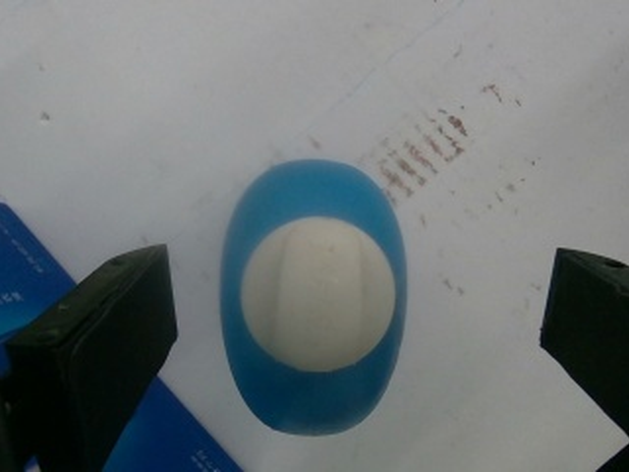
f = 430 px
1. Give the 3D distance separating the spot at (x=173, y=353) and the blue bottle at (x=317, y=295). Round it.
22 cm
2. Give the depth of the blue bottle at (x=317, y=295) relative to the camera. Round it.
8 cm
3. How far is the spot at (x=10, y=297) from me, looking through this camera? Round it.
21 cm
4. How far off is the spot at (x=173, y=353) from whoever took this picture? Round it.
27 cm
